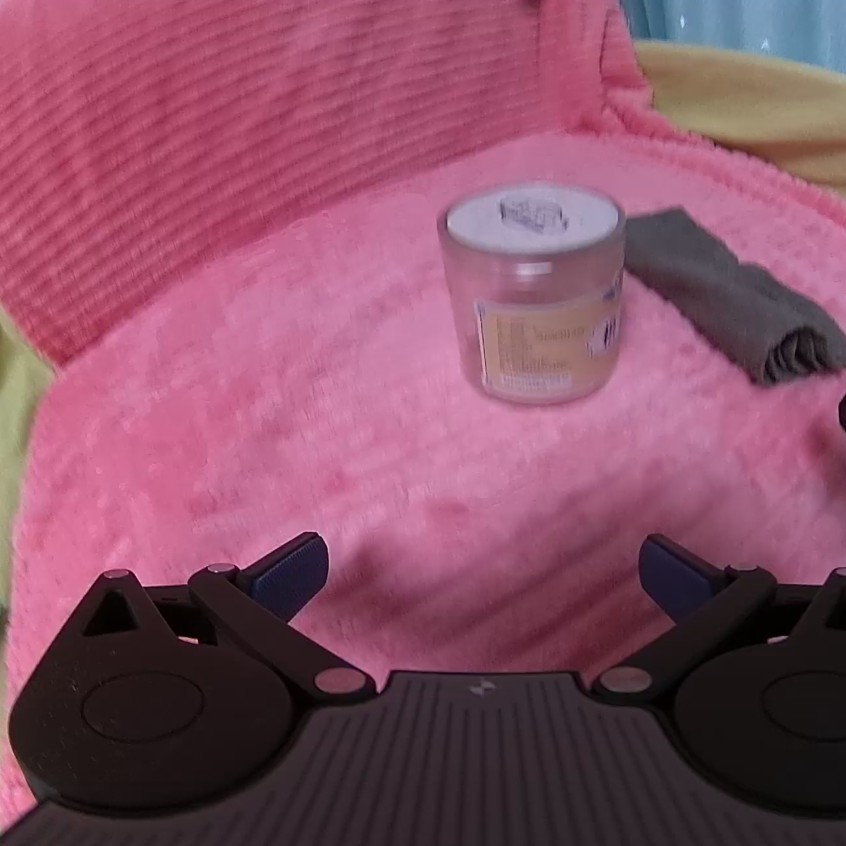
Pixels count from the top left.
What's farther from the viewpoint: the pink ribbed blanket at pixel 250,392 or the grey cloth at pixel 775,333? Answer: The pink ribbed blanket.
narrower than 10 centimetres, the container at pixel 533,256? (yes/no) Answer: Yes.
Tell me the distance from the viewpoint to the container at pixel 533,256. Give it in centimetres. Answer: 19 centimetres.
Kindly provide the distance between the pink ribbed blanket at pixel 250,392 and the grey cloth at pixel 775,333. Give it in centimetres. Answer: 29 centimetres.
